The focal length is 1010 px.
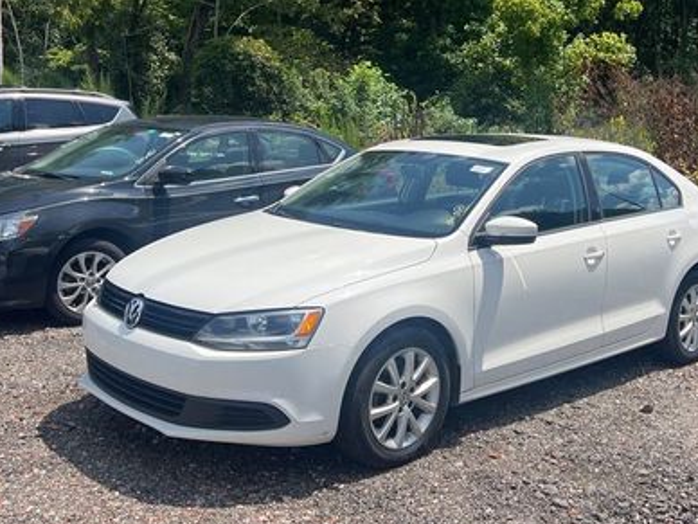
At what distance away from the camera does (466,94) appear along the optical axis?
22278 millimetres

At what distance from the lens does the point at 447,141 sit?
20.8 feet

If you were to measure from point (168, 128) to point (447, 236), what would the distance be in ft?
12.2

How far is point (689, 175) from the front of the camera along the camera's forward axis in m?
12.3

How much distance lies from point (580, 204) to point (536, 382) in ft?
3.82

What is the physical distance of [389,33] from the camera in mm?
30825

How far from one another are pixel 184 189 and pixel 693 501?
15.3 ft

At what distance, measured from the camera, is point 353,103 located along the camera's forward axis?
1803 centimetres

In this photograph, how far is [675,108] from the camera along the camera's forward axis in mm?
12796

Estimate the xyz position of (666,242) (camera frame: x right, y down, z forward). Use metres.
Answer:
(2.04, -0.12, 6.36)

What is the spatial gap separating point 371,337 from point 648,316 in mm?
2347

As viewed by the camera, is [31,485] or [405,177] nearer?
[31,485]

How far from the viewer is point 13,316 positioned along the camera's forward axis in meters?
7.71

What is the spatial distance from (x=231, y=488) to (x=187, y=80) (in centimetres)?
1904

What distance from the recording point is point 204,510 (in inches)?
177

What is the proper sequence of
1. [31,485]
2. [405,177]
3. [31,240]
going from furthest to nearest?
[31,240]
[405,177]
[31,485]

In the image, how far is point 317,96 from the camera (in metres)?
19.9

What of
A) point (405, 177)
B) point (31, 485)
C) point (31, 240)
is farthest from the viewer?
point (31, 240)

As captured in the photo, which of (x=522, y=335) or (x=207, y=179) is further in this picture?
(x=207, y=179)

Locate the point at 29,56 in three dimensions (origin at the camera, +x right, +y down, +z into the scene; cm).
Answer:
(-960, -620, 3068)

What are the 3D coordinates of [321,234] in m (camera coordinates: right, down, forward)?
(-0.15, -0.15, 5.54)

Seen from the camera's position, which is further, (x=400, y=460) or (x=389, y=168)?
(x=389, y=168)

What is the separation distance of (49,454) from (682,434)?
3.33m
